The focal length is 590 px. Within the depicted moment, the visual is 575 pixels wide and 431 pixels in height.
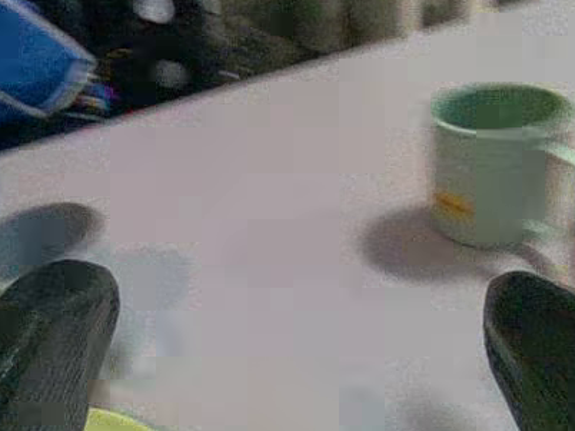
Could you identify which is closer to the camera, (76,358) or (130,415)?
(76,358)

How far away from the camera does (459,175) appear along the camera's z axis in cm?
34.0

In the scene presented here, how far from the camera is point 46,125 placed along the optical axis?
0.72m

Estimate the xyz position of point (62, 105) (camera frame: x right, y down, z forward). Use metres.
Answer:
(-0.283, -0.138, 0.723)

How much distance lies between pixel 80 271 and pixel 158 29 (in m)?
0.90

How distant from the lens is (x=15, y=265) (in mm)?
315

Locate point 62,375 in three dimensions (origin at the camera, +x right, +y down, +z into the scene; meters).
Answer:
(-0.030, 0.021, 0.075)

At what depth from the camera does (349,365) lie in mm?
291

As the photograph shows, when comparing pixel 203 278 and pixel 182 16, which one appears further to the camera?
pixel 182 16

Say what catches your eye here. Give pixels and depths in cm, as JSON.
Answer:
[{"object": "green mug", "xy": [498, 162], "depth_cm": 32.4}]

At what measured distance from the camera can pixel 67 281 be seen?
8.4cm

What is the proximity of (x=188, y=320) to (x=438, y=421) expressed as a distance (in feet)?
0.50

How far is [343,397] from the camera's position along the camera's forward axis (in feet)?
0.90

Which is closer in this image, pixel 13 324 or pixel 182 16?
pixel 13 324

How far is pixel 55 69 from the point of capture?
0.72m

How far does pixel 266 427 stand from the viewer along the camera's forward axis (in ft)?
0.87

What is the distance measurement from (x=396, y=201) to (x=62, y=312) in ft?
1.19

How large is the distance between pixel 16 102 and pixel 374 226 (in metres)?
0.51
